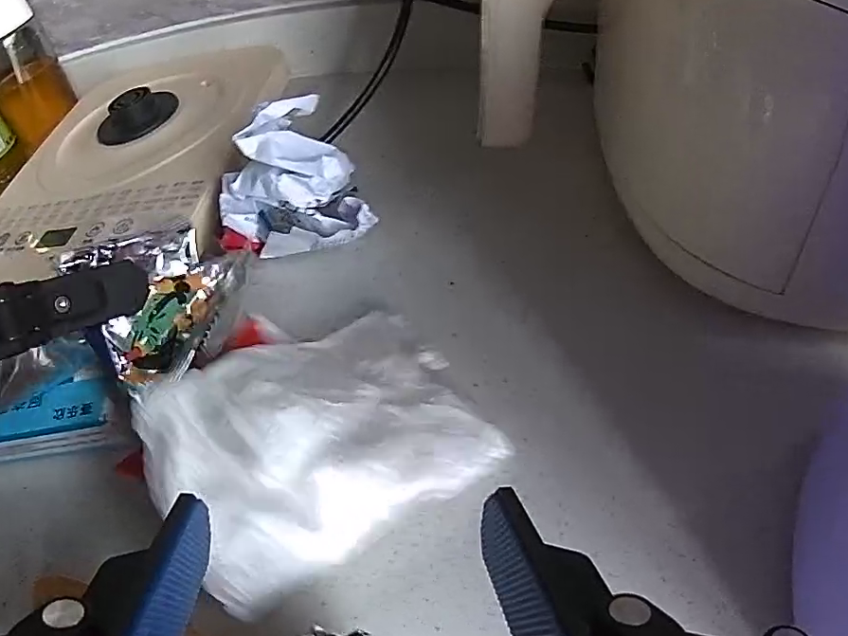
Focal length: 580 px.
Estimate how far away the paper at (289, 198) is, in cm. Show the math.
True size: about 6.0 cm
Edges: (254, 119), (312, 248)
Size in the image = sqrt((312 - 254)^2 + (248 - 119)^2) = 141 px
Distance from the camera = focal length * true size / size in the image = 580 * 6.0 / 141 = 24.7 cm
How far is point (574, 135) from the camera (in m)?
0.284
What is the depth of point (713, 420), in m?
0.175
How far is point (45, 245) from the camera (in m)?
0.270
